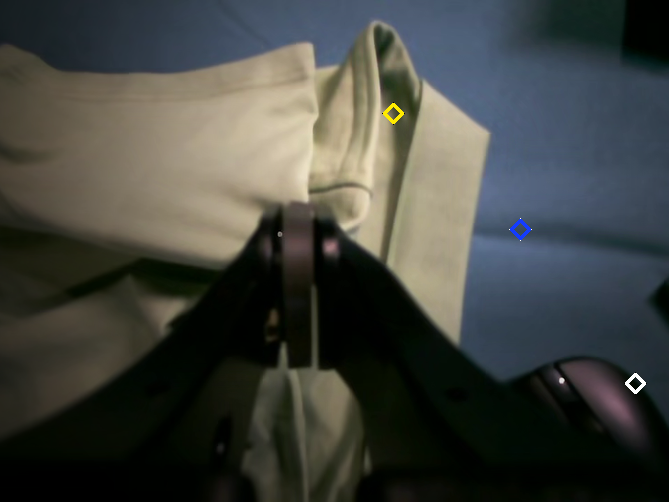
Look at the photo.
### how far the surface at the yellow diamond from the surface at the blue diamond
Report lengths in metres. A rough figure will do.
0.08 meters

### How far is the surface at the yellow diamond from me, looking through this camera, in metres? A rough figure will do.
0.19 meters

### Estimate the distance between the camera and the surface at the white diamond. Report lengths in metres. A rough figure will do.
0.17 meters

